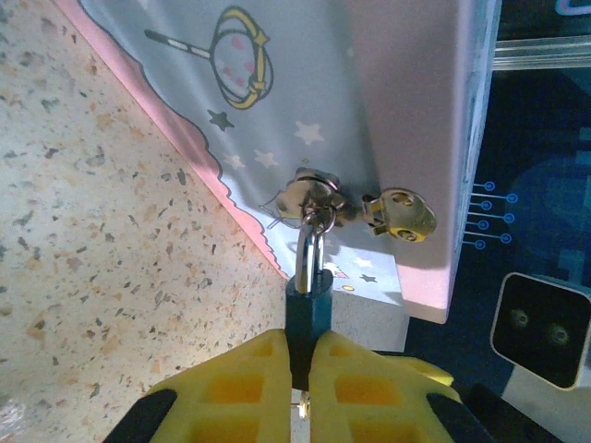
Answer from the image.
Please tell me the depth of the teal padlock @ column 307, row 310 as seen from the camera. Roughly 83 millimetres.
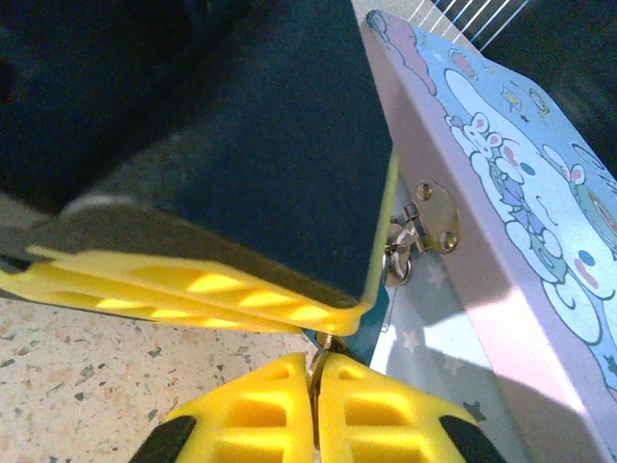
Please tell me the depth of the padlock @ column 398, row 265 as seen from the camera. Roughly 109 millimetres.
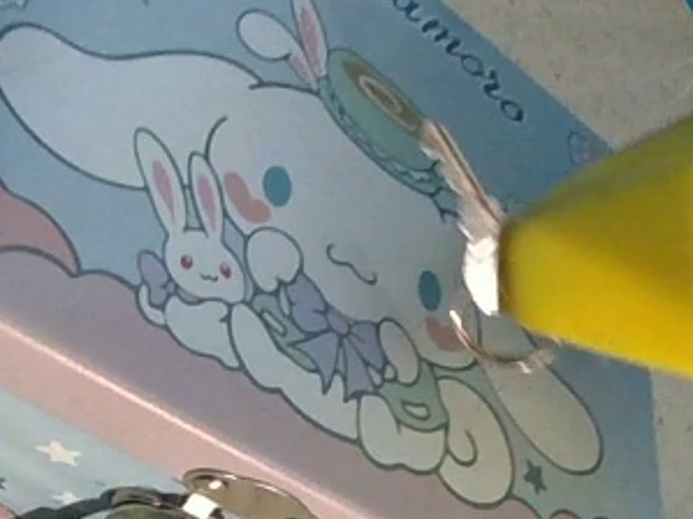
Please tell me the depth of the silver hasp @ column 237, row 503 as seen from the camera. Roughly 132 millimetres.
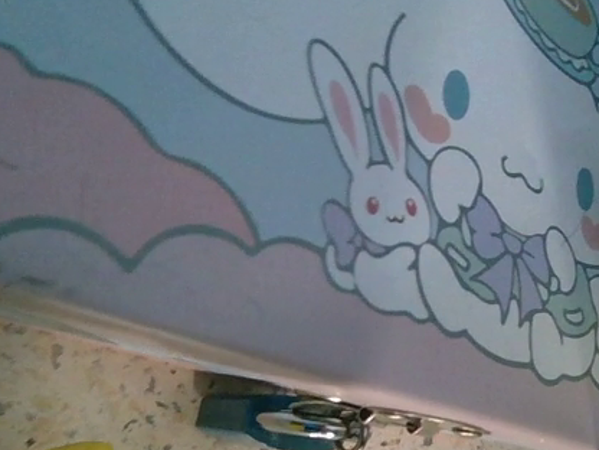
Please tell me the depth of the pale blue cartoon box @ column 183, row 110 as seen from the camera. Roughly 60 millimetres.
